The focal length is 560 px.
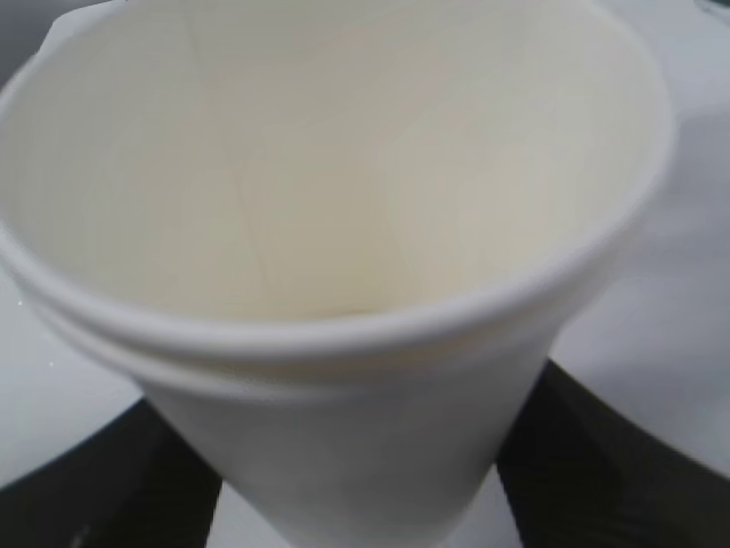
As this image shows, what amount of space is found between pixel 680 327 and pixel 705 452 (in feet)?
0.165

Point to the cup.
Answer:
(342, 228)

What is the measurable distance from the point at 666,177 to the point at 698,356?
107 mm

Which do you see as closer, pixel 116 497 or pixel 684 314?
pixel 116 497

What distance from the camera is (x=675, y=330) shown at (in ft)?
0.673

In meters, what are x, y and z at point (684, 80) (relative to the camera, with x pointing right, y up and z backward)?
(0.190, 0.103, -0.337)

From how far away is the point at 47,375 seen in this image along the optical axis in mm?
237

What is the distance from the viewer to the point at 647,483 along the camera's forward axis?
0.070 metres

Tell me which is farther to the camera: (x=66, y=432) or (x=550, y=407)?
(x=66, y=432)

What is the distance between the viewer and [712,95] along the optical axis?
32.0 cm

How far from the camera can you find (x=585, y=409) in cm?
8.4

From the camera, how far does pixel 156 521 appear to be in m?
0.080

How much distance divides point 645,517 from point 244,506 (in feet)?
0.465

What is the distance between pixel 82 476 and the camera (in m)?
0.072

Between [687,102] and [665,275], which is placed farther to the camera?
[687,102]

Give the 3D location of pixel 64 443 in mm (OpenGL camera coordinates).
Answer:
(-112, -70, -209)

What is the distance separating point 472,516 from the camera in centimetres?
16.3

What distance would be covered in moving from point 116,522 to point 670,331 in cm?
19.6
